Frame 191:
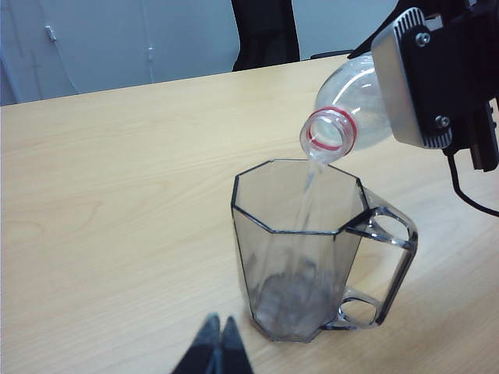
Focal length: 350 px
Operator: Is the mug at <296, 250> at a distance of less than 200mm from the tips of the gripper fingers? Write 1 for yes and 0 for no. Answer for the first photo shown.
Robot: 1
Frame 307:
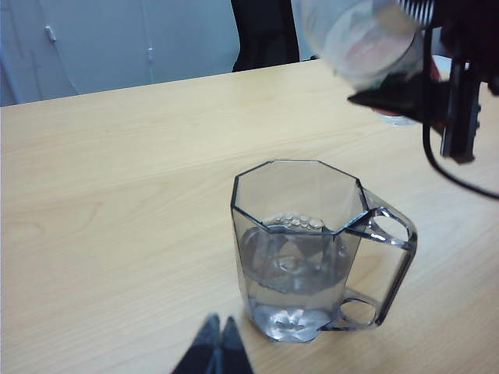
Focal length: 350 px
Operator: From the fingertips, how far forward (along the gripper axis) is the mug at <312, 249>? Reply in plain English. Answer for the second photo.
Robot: Looks like 83mm.
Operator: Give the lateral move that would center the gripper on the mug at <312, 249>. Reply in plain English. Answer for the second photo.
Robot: My estimate is 38mm to the right.
